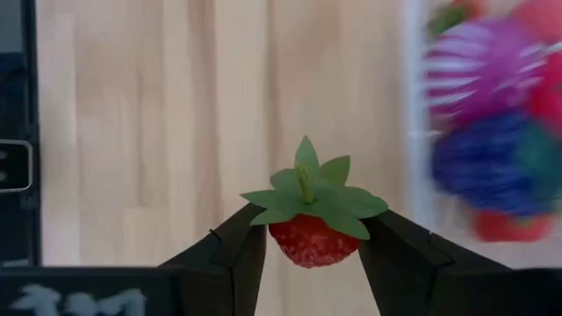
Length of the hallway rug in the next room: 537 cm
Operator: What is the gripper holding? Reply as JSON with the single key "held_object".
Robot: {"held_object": "strawberry"}
Operator: what is distance of the strawberry at (309, 236) to the camera
Answer in millimetres. No need to be exact. Digits only.
Robot: 81
Operator: the depth at pixel (42, 150) (millimetres)? No need to be exact. Digits only.
Robot: 259
Operator: Checking: how far is pixel (542, 61) from the strawberry at (309, 236) (millimetres)? No need to be exact. Digits only.
Robot: 142
Operator: Determine whether pixel (542, 61) is located at a distance greater than 300 millimeters from the camera. Write 1 for yes and 0 for no.
Robot: 0
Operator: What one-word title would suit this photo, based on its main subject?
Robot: Strawberry
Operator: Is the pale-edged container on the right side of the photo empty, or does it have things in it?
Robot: It has things in it
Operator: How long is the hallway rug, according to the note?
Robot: 537 cm
